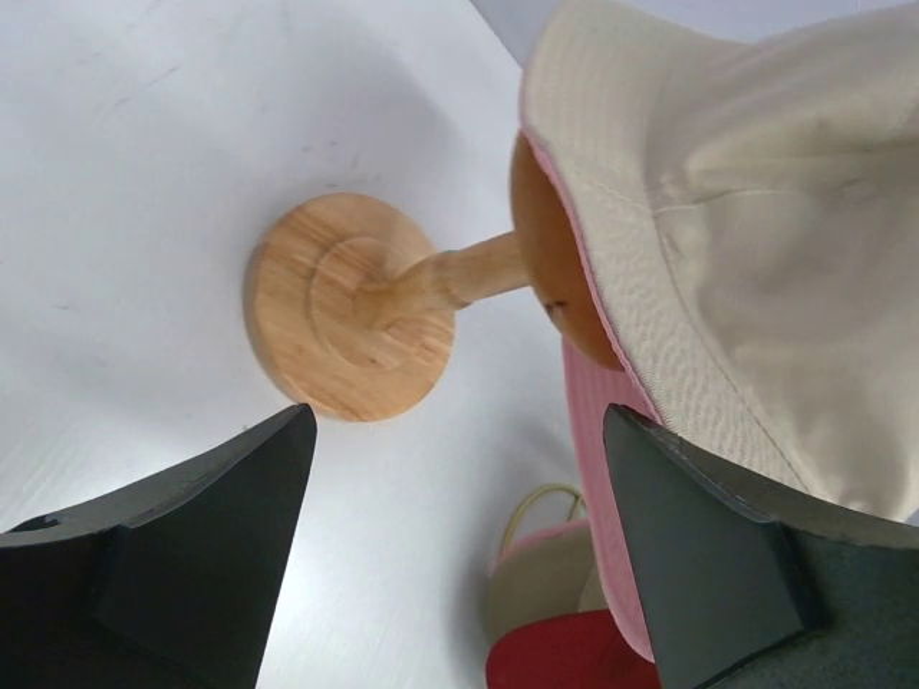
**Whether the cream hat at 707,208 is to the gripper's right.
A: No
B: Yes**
B

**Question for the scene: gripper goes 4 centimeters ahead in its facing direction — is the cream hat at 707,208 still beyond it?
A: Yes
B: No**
A

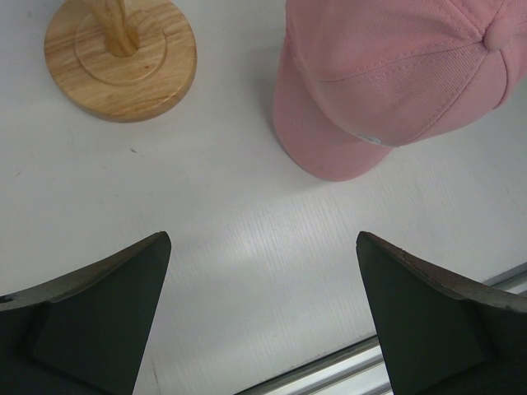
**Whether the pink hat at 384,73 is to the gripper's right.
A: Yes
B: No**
A

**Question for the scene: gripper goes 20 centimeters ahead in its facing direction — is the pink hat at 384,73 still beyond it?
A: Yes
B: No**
B

